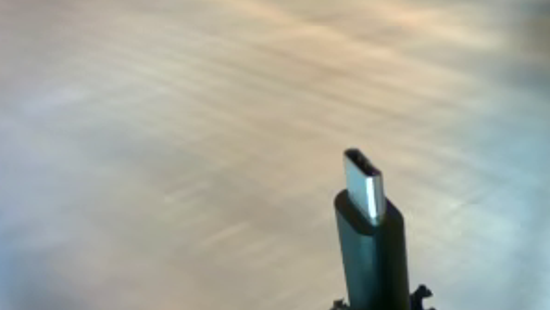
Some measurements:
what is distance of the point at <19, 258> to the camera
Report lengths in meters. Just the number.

0.392

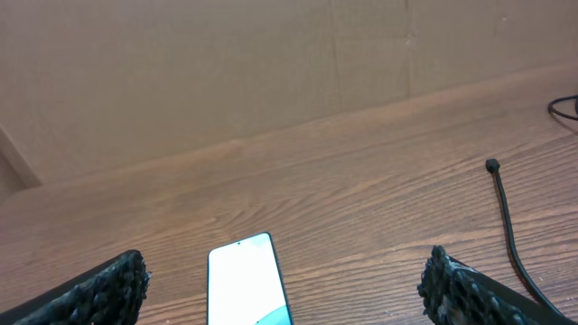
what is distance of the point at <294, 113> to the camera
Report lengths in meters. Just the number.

0.621

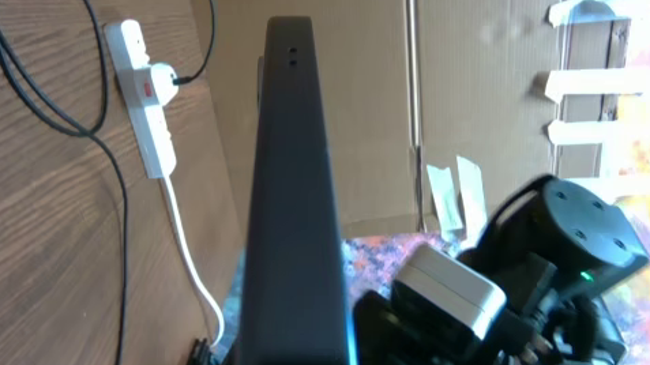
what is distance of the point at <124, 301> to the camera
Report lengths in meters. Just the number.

0.496

